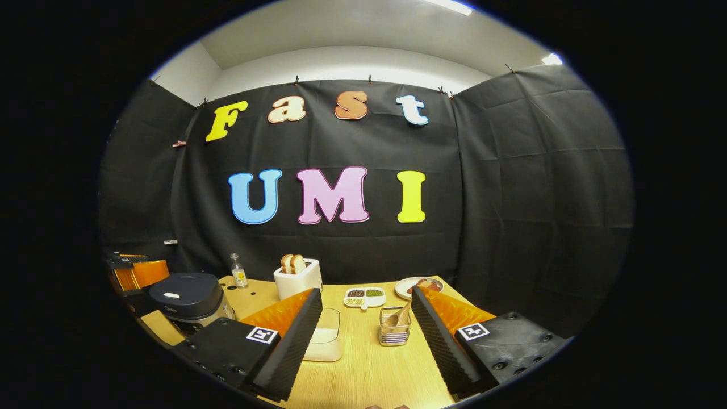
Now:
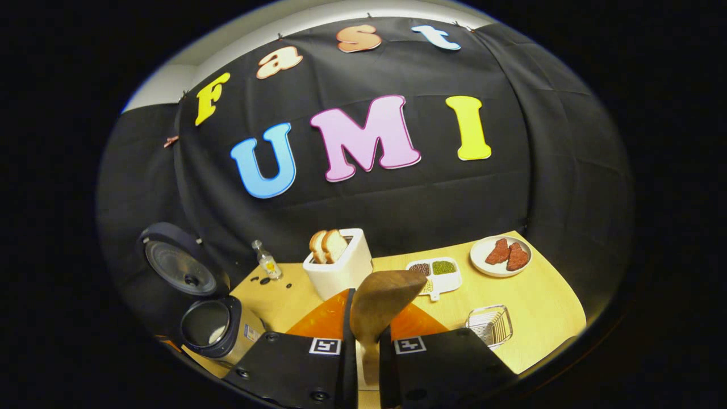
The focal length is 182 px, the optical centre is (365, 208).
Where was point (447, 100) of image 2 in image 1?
[399, 174]
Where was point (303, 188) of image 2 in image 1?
[279, 224]
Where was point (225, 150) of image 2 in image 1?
[225, 175]
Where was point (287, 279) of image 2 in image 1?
[252, 289]
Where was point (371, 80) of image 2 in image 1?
[348, 150]
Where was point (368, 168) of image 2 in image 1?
[330, 219]
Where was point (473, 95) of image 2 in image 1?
[421, 170]
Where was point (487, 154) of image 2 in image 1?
[421, 219]
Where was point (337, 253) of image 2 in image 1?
[299, 269]
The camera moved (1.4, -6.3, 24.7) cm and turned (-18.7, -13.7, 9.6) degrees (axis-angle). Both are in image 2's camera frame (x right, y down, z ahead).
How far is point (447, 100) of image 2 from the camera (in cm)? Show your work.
Match in image 1: (399, 174)
Lens distortion: too large to triangulate
Estimated depth ≈ 56.7 cm
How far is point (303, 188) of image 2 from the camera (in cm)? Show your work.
Match in image 1: (279, 224)
Lens distortion: too large to triangulate
Estimated depth ≈ 70.2 cm
